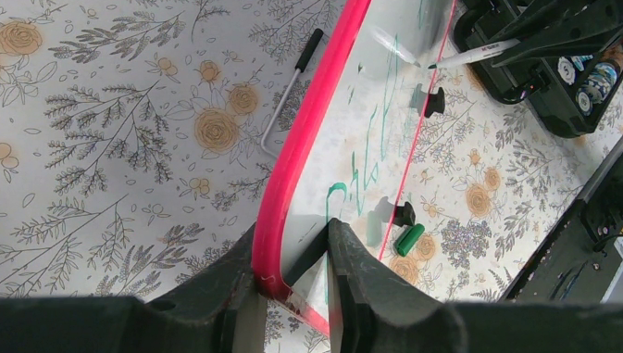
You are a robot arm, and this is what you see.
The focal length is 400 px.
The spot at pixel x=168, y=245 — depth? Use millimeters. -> Roughly 317 mm.
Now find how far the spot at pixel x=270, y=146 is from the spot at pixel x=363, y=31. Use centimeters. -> I'd say 25.8 cm.
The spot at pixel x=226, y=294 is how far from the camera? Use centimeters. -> Around 7.9 cm.
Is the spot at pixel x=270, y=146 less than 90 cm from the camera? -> Yes
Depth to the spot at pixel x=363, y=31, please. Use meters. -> Around 0.119 m.
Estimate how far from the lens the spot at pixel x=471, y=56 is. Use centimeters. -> Around 32.6 cm.
